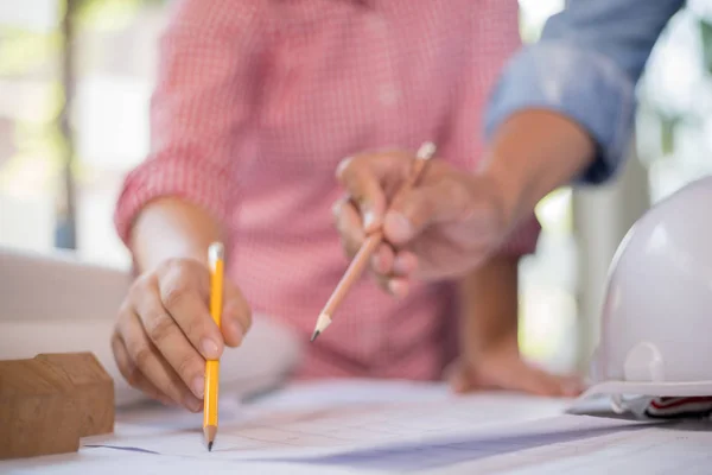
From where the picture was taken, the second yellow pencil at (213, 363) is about 77.5 cm away.
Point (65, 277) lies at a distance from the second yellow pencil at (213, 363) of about 28.7 cm.
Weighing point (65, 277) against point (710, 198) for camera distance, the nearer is point (710, 198).
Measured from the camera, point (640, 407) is 83.9 cm away.
